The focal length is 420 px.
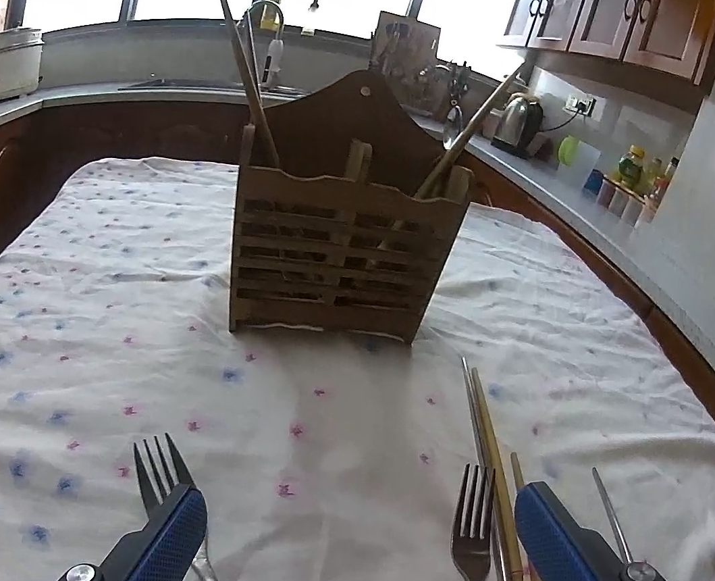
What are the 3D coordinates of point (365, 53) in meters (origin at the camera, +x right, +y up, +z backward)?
(0.032, 1.071, -1.639)

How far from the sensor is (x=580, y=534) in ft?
0.233

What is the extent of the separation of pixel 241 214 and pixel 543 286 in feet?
1.308

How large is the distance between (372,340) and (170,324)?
5.84 inches

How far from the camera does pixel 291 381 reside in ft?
0.828

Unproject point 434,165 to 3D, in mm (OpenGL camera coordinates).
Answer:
(57, 97, -303)

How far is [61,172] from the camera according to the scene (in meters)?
1.122

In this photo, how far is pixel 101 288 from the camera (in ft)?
0.942

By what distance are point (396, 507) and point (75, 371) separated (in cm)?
20.9

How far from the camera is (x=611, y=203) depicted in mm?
1059

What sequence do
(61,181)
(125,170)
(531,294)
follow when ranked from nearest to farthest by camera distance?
(531,294) → (125,170) → (61,181)

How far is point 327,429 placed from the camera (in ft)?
0.743

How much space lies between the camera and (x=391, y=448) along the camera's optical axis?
226 mm

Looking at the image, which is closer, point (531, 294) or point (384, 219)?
point (384, 219)

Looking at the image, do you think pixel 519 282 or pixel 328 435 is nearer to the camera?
pixel 328 435

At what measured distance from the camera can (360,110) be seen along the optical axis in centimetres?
28.2

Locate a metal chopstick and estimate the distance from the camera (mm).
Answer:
(613, 517), 209 mm

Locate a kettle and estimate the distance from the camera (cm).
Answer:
[520,119], 133.5 cm

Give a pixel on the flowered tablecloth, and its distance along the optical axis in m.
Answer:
[86,315], 0.257 m

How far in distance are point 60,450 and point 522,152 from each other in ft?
5.066

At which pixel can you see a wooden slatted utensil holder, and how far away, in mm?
(349,234), 264 mm
